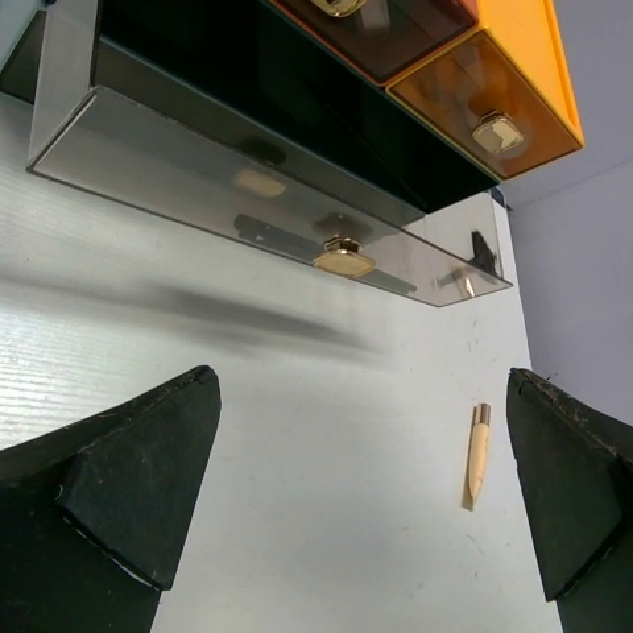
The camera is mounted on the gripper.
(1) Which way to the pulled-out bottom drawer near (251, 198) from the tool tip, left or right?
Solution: Left.
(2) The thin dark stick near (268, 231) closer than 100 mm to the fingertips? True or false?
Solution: false
